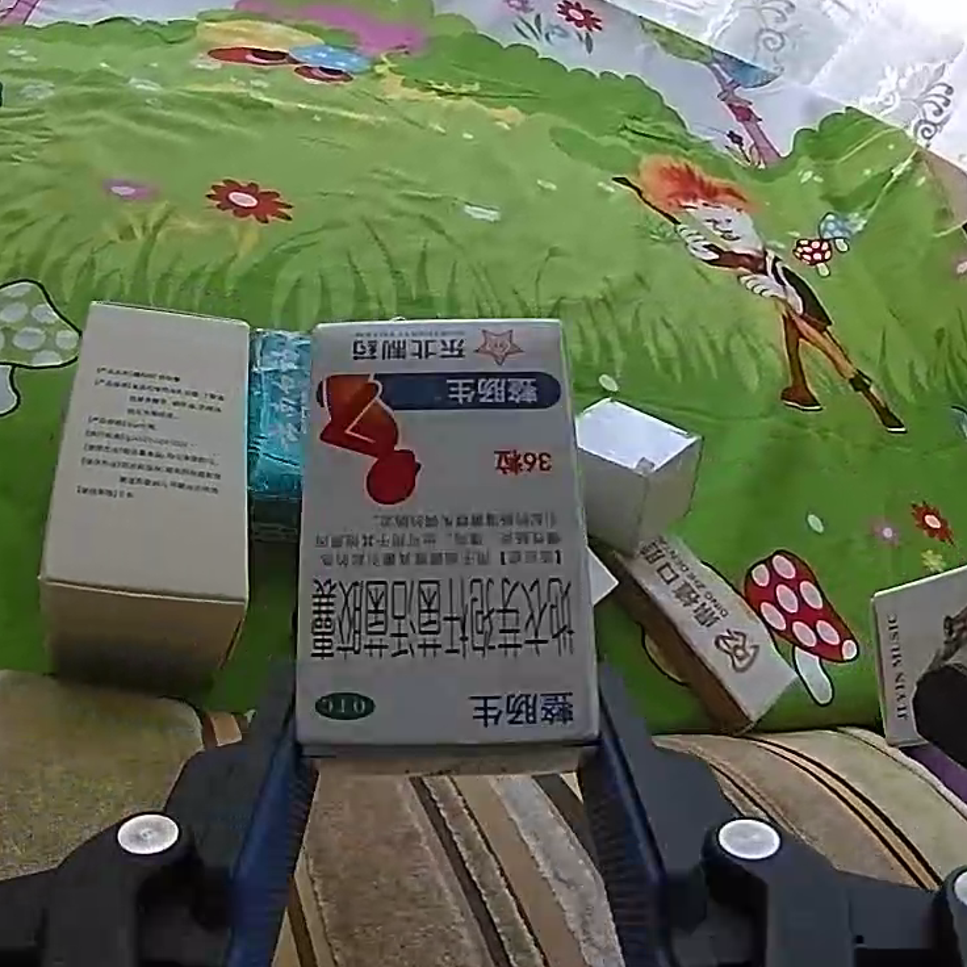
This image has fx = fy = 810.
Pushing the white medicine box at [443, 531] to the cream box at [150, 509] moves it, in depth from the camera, farther
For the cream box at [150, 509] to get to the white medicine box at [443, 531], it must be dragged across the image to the right.
